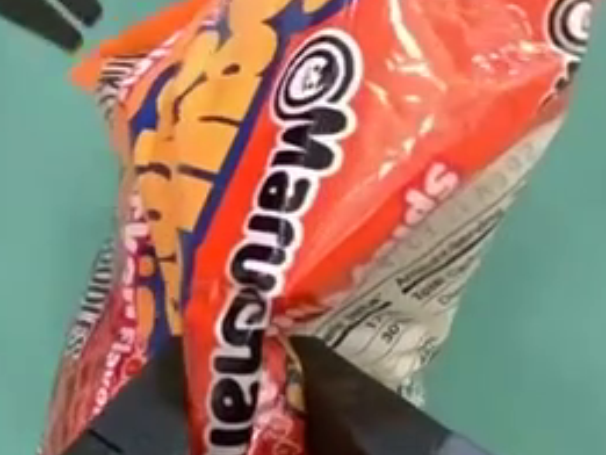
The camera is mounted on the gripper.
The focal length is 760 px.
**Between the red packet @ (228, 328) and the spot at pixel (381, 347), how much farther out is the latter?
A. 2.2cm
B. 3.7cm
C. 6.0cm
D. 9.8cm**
A.

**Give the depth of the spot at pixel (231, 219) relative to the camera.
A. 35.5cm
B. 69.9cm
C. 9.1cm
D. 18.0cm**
C.

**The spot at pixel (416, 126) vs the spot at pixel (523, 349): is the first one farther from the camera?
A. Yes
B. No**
B.

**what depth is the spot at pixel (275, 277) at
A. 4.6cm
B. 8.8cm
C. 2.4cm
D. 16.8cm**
B.

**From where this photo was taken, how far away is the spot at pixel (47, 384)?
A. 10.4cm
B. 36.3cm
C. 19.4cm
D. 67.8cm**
C.

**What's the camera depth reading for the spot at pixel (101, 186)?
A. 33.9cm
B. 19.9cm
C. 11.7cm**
B.

